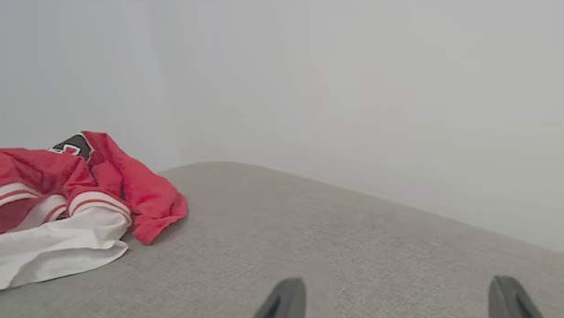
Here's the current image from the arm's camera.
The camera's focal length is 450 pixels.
camera to the garment at pixel <15, 223> distance pls
Roughly is fine. Reply in plain English.
Answer: Measured from the camera, the garment at pixel <15, 223> is 46 cm away.
What distance is point <348, 95> from the camera at? Roughly is fine. Reply in plain English.
Answer: Point <348, 95> has a depth from the camera of 68 cm.
does point <397, 189> exceed 100 cm in distance from the camera
(Y/N)
Answer: N
Find out if point <73, 100> is farther than 200 cm from the camera
(Y/N)
Answer: N
